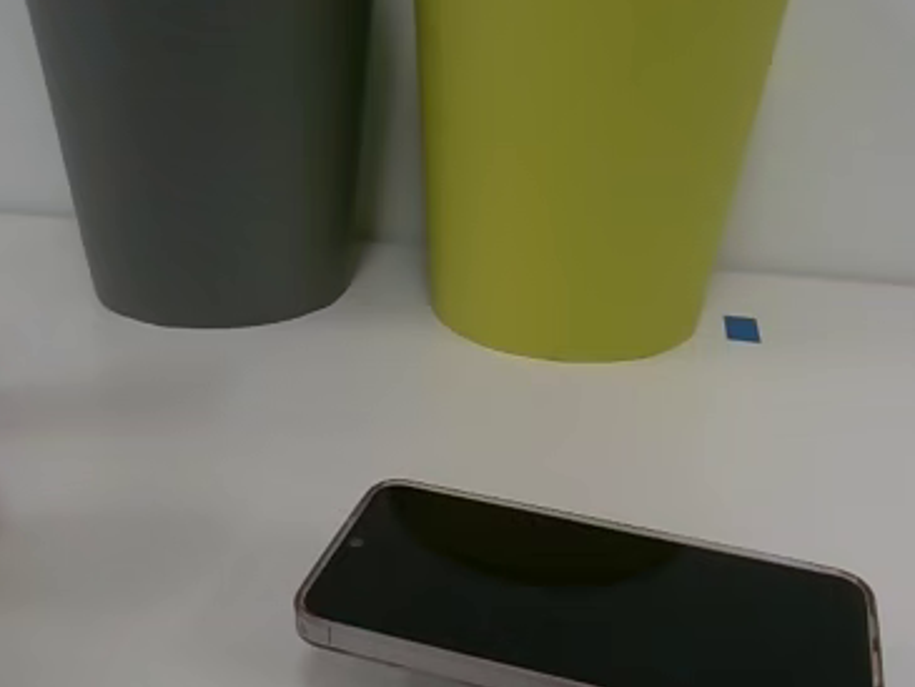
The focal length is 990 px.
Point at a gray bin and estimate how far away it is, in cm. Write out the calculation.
Location: (204, 73)
Endpoints: (48, 89), (362, 96)
Apparent size = sqrt((362 - 48)^2 + (96 - 89)^2) = 314 px
True size: about 16.6 cm
Distance = focal length * true size / apparent size = 990 * 16.6 / 314 = 52.3 cm
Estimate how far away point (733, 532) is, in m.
0.390
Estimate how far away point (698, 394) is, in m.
0.497
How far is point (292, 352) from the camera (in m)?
0.530
